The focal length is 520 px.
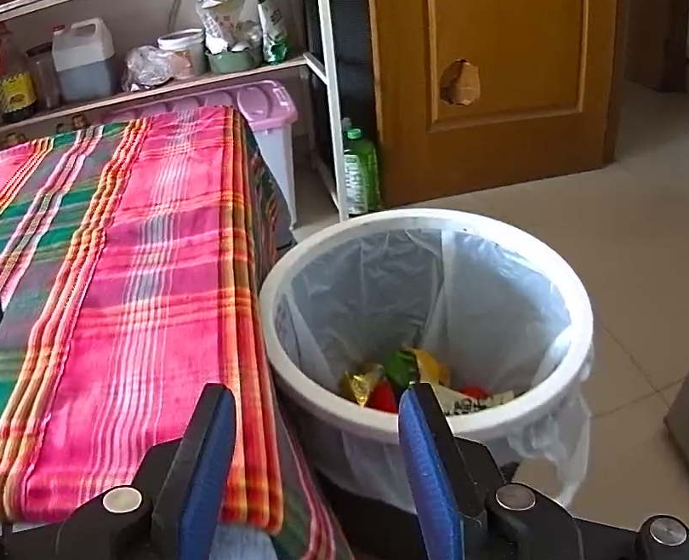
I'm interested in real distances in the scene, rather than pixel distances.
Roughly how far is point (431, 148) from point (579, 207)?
1.503 feet

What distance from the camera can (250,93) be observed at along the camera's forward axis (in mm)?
1304

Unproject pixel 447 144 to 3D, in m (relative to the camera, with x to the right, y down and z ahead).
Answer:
(0.277, -0.359, 1.347)

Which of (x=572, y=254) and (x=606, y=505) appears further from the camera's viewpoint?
(x=572, y=254)

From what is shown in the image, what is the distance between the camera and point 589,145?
147.3 centimetres

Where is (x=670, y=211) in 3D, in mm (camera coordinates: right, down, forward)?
(975, -197, 1337)

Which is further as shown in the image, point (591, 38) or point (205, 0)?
point (591, 38)

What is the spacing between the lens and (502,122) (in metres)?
1.351

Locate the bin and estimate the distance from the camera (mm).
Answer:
(562, 293), 377 mm

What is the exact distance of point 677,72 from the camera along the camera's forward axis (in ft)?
7.405

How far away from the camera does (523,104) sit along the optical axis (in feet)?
4.394

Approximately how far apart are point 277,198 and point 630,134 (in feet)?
5.529

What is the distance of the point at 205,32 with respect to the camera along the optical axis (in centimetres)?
125.3

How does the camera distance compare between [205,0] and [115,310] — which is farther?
[205,0]

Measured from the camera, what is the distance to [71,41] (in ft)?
3.696

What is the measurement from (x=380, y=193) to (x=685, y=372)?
0.876 m

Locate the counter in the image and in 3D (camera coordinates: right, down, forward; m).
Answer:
(113,277), at (-0.160, -0.002, 0.339)

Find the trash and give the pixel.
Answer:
[410,373]

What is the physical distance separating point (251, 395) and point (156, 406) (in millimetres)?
49

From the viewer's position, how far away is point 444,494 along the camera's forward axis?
8.2 centimetres
